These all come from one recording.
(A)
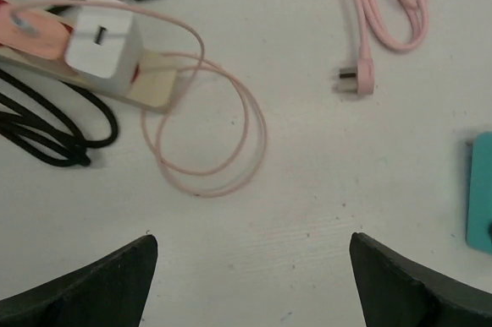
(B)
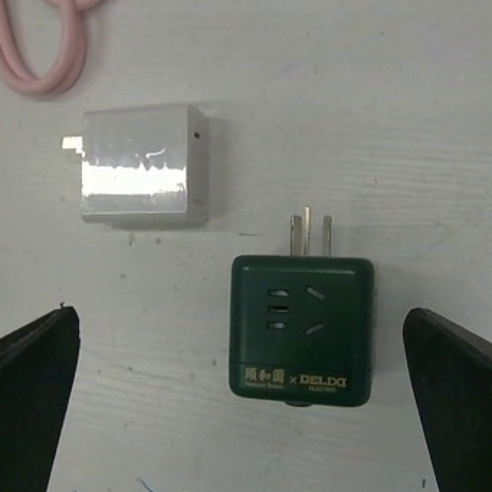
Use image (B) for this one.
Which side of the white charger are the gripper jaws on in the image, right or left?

right

